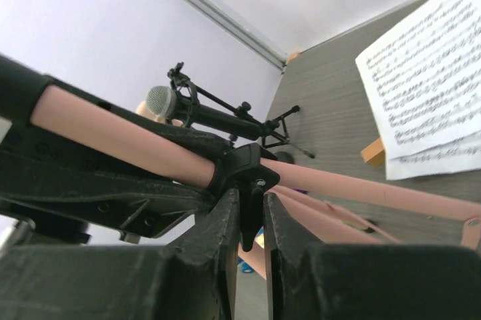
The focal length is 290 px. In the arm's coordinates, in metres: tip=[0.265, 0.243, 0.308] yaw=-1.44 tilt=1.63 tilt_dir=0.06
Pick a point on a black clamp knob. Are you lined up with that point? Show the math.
Black clamp knob: pixel (252, 175)
Where the gripper would land if lowered straight down: (251, 198)
Gap right in the image ≈ 0.008 m
Gap up in the image ≈ 0.008 m
Image right, in the arm's axes = (cos(yaw), sin(yaw)) = (cos(-1.44), sin(-1.44)) = (0.130, -0.991)
Image up, in the arm's axes = (-sin(yaw), cos(yaw)) = (0.991, 0.130)
Move = gap right × image right + gap up × image up = 0.008 × (0.130, -0.991) + 0.008 × (0.991, 0.130) = (0.009, -0.007) m
Target = tip + move = (0.265, 0.243) + (0.009, -0.007) = (0.274, 0.236) m
Distance to move = √(0.009² + (-0.007)²) = 0.011 m
Lined up (within 0.02 m)? 0.011 < 0.02, so yes
